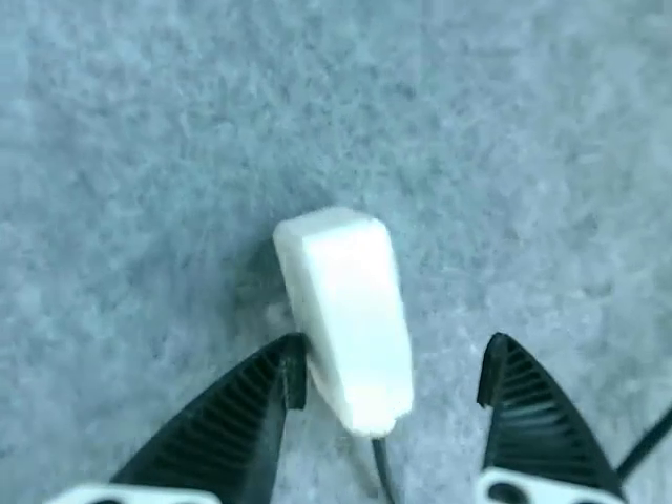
In the real scene, the spot at <148, 42> and the spot at <361, 306> are separated by 8 cm, point to point.
The direct distance between the spot at <275, 399> and the spot at <572, 436> works out to 6 cm.
Between the spot at <572, 436> and the spot at <148, 42>, the lens is nearest to the spot at <572, 436>.
